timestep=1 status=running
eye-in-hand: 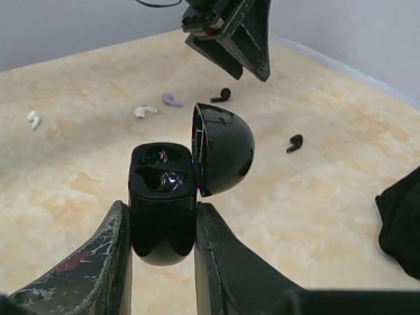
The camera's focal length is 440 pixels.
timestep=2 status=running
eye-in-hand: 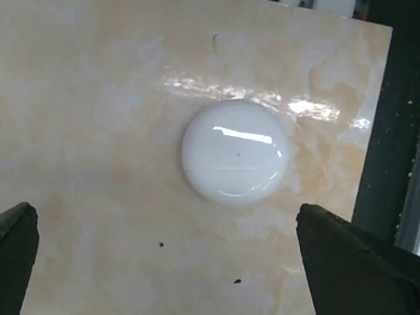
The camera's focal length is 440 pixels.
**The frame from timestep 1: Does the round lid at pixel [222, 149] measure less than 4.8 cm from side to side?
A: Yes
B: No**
A: Yes

